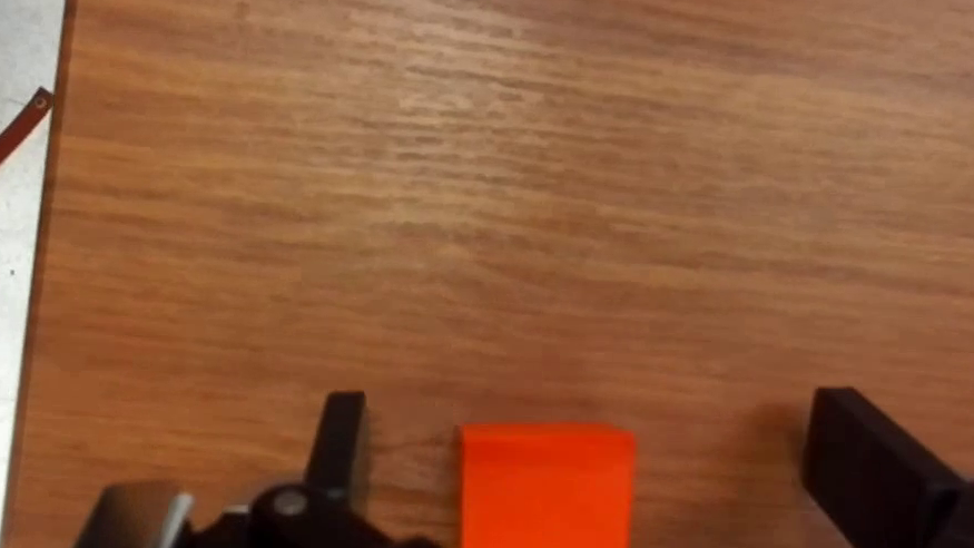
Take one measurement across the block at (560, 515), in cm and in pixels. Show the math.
Physical size ≈ 3.3 cm
Endpoints: (459, 515), (631, 515)
Apparent size = 631 - 459 = 172 px
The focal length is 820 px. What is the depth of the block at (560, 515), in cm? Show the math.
Depth = focal length × physical size / apparent size = 820 × 3.3 / 172 = 15.7 cm
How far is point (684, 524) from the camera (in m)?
0.174
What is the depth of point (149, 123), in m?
0.176
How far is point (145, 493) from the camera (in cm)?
11.1
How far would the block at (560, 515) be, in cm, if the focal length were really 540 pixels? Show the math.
Depth = focal length × physical size / apparent size = 540 × 3.3 / 172 = 10.4 cm
